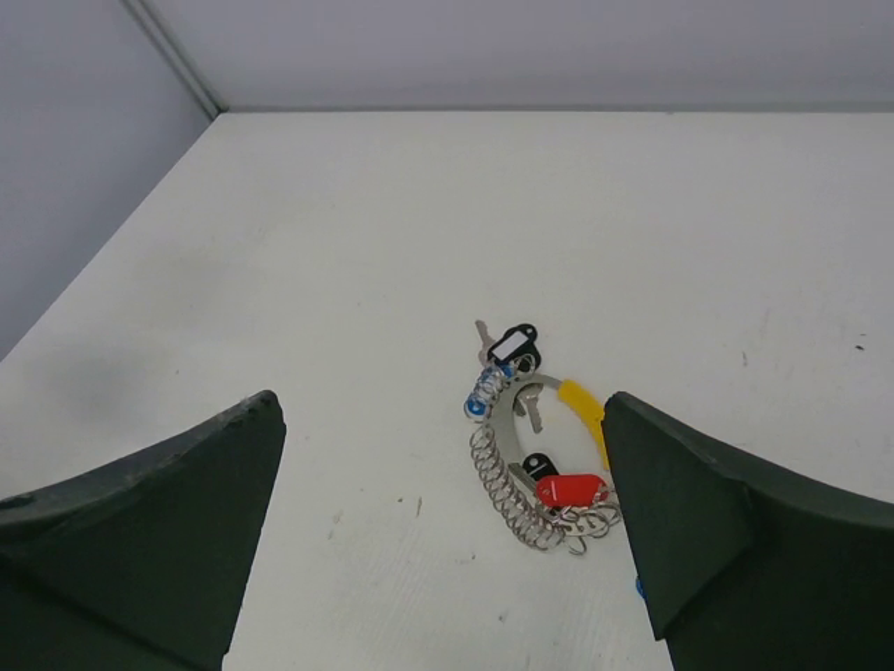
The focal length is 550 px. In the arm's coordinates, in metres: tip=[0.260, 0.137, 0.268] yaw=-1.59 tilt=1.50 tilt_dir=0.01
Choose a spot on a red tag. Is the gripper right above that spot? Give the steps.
Red tag: pixel (556, 489)
Going straight down, the gripper lands at: (562, 585)
Gap right in the image ≈ 0.004 m
Gap up in the image ≈ 0.059 m
Image right, in the arm's axes = (cos(yaw), sin(yaw)) = (cos(-1.59), sin(-1.59)) = (-0.019, -1.000)
Image up, in the arm's axes = (-sin(yaw), cos(yaw)) = (1.000, -0.019)
Move = gap right × image right + gap up × image up = 0.004 × (-0.019, -1.000) + 0.059 × (1.000, -0.019) = (0.059, -0.005) m
New position = tip + move = (0.260, 0.137) + (0.059, -0.005) = (0.319, 0.132) m
Distance to move = √(0.059² + (-0.005)²) = 0.059 m
Lined up (within 0.02 m)? 0.059 ≥ 0.02, so no
